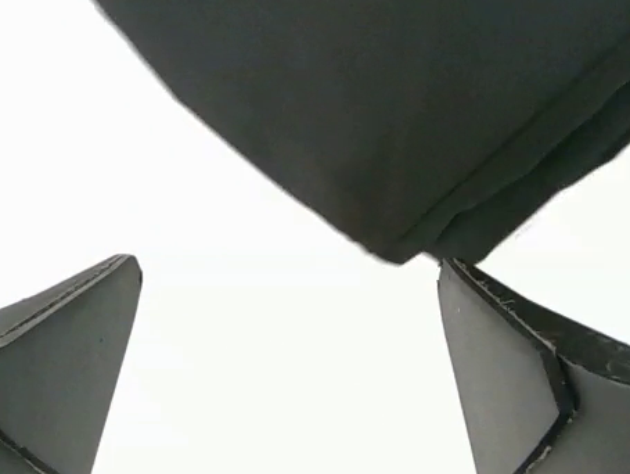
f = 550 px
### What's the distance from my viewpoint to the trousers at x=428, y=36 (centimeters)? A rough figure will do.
20 centimeters.

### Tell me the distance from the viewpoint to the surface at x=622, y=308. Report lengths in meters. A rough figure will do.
0.24 meters.

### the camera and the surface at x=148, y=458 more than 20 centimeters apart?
Yes.

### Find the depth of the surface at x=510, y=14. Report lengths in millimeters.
192 millimeters.

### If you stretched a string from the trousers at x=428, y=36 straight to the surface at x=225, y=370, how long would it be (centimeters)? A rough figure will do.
22 centimeters.

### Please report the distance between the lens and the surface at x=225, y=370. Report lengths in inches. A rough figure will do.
13 inches.

